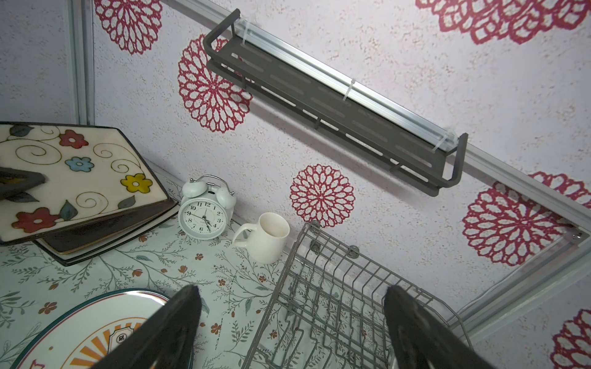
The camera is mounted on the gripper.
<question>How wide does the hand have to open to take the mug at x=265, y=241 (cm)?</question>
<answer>10.9 cm</answer>
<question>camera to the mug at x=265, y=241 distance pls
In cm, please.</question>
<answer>47.3 cm</answer>
